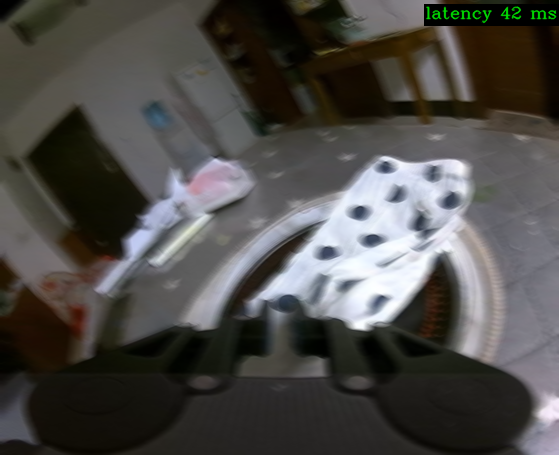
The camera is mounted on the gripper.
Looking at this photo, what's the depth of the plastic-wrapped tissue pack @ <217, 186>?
Somewhere near 0.43 m.
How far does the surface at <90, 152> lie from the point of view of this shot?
About 2.60 m from the camera.
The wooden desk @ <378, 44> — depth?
Around 1.00 m.
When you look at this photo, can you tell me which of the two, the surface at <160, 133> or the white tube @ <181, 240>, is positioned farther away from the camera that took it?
The surface at <160, 133> is the farther one.
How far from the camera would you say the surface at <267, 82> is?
That's 3.04 m.
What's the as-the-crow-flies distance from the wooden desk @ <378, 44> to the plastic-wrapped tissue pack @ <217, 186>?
Roughly 1.19 m.
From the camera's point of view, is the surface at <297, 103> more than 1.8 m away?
Yes.
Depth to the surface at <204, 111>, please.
2.82 m from the camera.
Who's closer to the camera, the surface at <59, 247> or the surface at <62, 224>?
The closer one is the surface at <59, 247>.
